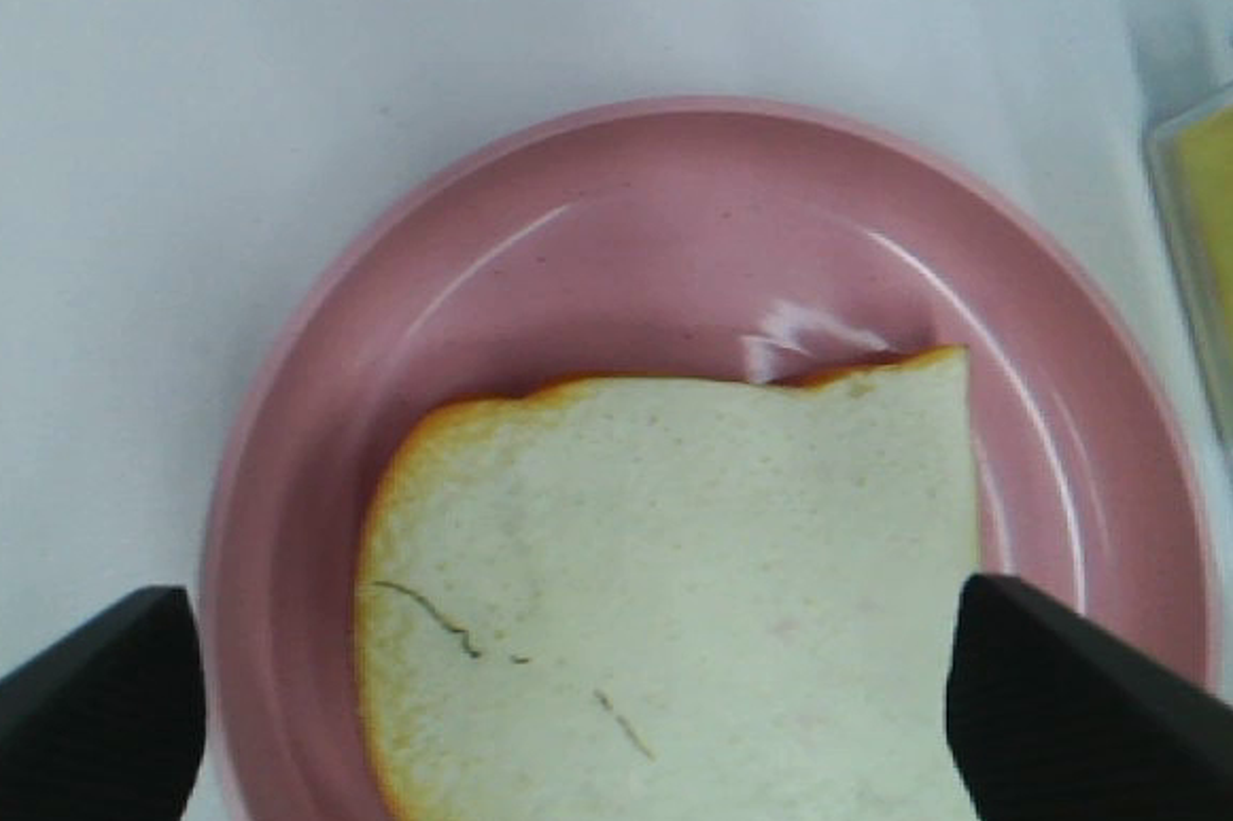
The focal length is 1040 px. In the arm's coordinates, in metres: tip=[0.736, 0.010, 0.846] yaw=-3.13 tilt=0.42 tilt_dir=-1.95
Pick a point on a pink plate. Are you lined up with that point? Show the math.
Pink plate: pixel (709, 236)
Going straight down, the gripper lands at: (492, 549)
Gap right in the image ≈ 0.050 m
Gap up in the image ≈ 0.066 m
Image right, in the arm's axes = (cos(yaw), sin(yaw)) = (cos(-3.13), sin(-3.13)) = (-1.000, -0.012)
Image up, in the arm's axes = (-sin(yaw), cos(yaw)) = (0.012, -1.000)
Move = gap right · image right + gap up · image up = 0.050 · (-1.000, -0.012) + 0.066 · (0.012, -1.000) = (-0.049, -0.067) m
Goal = tip + move = (0.736, 0.010) + (-0.049, -0.067) = (0.687, -0.057) m
Length of the move = √((-0.049)² + (-0.067)²) = 0.083 m
Lined up (within 0.02 m)? 0.083 ≥ 0.02, so no
